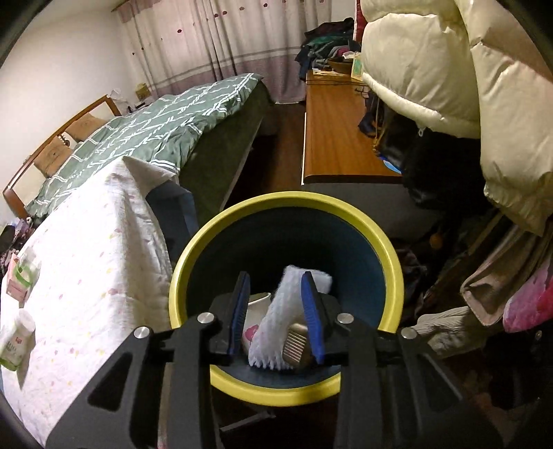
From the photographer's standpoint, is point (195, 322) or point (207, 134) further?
point (207, 134)

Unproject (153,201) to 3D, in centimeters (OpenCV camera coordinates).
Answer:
(-27.2, -5.6, 42.1)

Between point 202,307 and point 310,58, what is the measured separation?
2.06 metres

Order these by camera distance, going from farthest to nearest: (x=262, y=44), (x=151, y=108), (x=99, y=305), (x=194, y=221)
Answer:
(x=262, y=44) > (x=151, y=108) > (x=194, y=221) > (x=99, y=305)

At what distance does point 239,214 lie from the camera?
10.50 inches

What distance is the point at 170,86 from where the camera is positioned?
91.63 inches

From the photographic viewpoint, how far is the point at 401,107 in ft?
0.63

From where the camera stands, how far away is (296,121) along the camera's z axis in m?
2.13

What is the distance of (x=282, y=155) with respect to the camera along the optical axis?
171.3cm

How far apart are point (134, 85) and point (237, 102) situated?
2.70 meters

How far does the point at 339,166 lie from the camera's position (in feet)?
1.62

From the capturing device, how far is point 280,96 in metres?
2.38

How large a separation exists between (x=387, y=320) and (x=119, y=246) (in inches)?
11.17

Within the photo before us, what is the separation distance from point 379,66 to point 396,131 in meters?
0.24

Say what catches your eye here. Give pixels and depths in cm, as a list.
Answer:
- yellow-rimmed bin (391, 252): 18.8 cm
- white wrapper (280, 311): 24.1 cm
- wooden desk (332, 138): 59.3 cm

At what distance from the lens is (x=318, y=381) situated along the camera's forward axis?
0.14 m

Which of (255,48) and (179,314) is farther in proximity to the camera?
(255,48)

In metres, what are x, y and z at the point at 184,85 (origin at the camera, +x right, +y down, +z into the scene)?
(-1.283, -2.001, 2.328)
